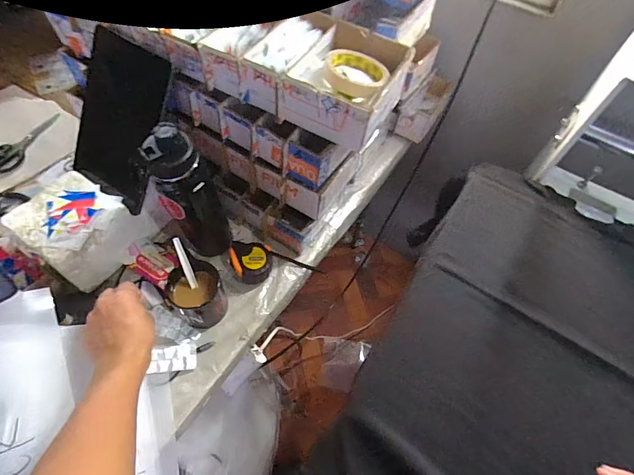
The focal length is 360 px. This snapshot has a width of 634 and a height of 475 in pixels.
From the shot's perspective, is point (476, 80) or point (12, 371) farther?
point (476, 80)

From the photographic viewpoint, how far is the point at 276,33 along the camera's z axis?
20.87 inches

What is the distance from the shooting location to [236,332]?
0.606 meters

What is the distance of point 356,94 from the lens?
1.615ft

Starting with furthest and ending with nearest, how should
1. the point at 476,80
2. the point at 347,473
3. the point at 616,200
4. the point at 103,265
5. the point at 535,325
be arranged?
the point at 476,80 → the point at 616,200 → the point at 103,265 → the point at 535,325 → the point at 347,473

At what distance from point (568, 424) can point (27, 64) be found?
1.469 metres

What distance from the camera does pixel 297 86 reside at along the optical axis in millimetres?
467

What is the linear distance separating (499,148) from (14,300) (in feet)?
3.580

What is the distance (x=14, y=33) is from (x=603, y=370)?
1521 millimetres

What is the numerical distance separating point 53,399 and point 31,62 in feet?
3.419

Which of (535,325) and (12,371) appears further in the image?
(535,325)

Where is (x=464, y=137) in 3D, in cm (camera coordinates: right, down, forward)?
(43.6, -29.7, 107.7)

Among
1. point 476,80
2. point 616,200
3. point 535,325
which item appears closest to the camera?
point 535,325

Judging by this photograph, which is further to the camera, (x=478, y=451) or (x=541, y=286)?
(x=541, y=286)

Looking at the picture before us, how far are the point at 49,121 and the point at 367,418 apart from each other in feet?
2.979

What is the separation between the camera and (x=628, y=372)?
0.471 metres

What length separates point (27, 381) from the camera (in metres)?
0.429

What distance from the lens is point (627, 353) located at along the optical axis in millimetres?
479

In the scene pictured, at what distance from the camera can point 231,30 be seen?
0.544 metres

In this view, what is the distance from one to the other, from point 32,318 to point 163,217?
298mm

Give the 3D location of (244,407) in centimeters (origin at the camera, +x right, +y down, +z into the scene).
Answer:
(-16.1, 37.9, 80.8)

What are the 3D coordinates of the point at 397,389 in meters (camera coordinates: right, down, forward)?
(0.099, 0.188, 0.450)

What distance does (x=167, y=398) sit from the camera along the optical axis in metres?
0.552
